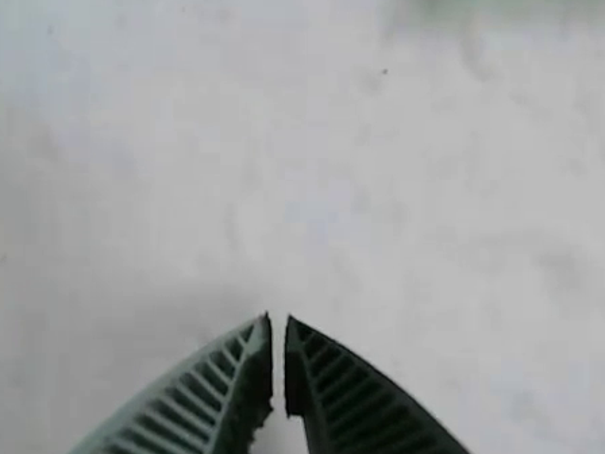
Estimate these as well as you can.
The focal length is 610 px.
[request] Checking: how far is the point at (46, 347) from the point at (173, 11) (inches)? Digits only.
[reply] 4.3
[request] Guess how far the point at (74, 295) is from the lens. Measure in inches. Digits only.
[reply] 7.0
[request] Camera distance of the point at (31, 379) (inches)? Digits only.
[reply] 6.9
[request] Is the point at (46, 347) less than 10 inches away from where the picture was taken? (Y/N)
[reply] Y
[request] Estimate how far from the lens the point at (555, 7) is. Measure in inches. Digits only.
[reply] 6.9
[request] Quick sanity check: the point at (57, 200) more than 20 inches out from the camera? (Y/N)
[reply] N
[request] What's the range from the camera to the point at (227, 316) (inches)? Digits only.
[reply] 6.7
[request] What's the range from the camera to the point at (173, 11) (inches)? Digits only.
[reply] 7.5
